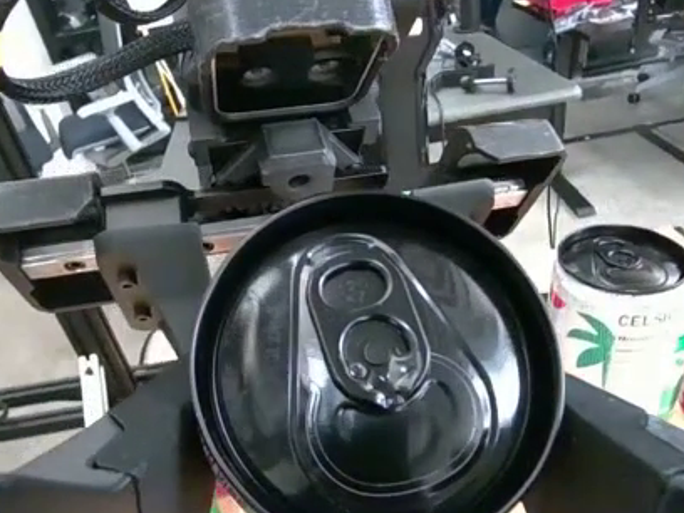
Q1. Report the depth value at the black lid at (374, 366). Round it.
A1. Somewhere near 8 cm.

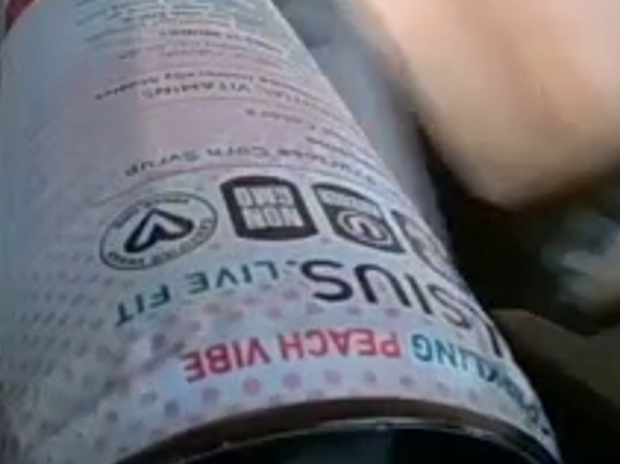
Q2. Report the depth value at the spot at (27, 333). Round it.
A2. Somewhere near 8 cm.

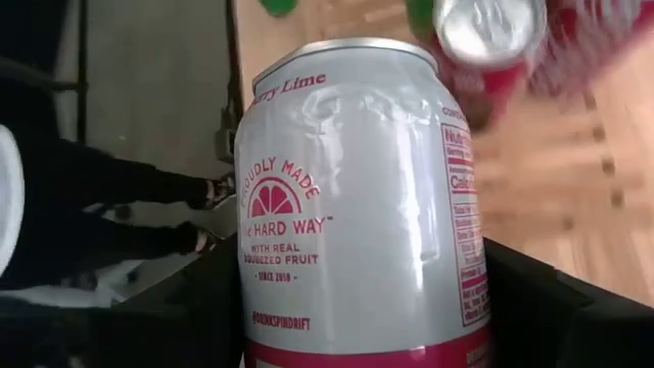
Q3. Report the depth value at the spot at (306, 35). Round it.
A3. Somewhere near 55 cm.

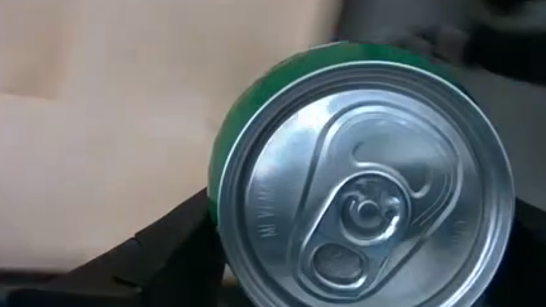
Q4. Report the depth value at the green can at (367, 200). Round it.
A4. Somewhere near 8 cm.

